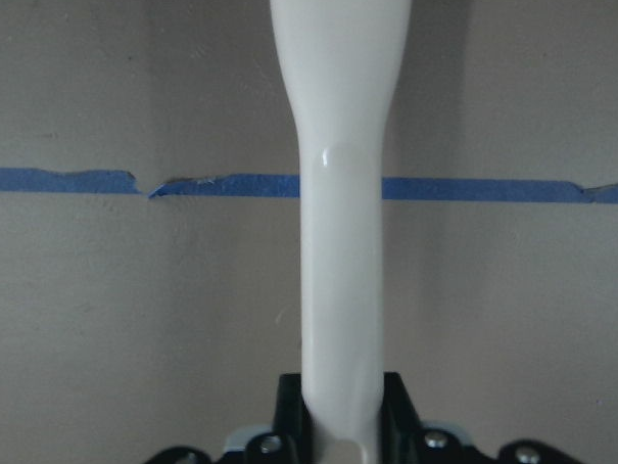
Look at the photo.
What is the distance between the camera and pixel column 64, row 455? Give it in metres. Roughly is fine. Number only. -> 0.24
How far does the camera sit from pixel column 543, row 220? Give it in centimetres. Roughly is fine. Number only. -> 21
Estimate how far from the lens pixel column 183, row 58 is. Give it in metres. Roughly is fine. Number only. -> 0.18
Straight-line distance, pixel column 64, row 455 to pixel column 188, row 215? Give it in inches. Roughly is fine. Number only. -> 6
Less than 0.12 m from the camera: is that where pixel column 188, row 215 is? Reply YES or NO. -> NO
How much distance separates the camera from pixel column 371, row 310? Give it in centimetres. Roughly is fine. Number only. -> 14
